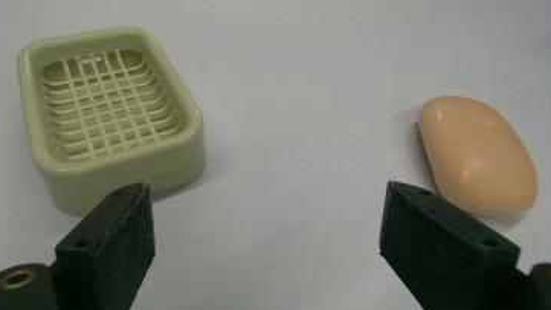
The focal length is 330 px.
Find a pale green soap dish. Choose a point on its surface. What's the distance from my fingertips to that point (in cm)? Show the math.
Where the fingertips would meet: pixel (261, 205), depth: about 11.4 cm
Pale green soap dish: pixel (113, 116), depth: about 19.4 cm
Forward = object depth - fingertip depth = 19.4 - 11.4 = 8.0 cm
Right of the fingertips: about -8.0 cm
Down from the fingertips: about -4.7 cm
Distance = sqrt(forward^2 + right^2 + down^2) = sqrt(8.0^2 + (-8.0)^2 + (-4.7)^2) = 12.3 cm
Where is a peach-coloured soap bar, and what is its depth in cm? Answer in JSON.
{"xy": [476, 155], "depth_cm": 18.4}
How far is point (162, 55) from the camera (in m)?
0.21
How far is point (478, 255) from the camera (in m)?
0.07
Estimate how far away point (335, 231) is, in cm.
17.6
